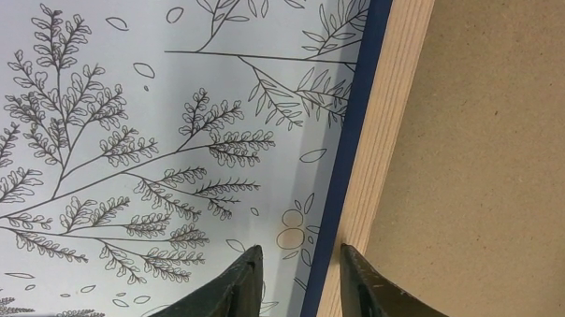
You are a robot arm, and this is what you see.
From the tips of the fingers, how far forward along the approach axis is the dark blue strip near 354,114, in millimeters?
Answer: 37 mm.
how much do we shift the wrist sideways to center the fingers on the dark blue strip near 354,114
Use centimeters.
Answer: 2.1 cm to the right.
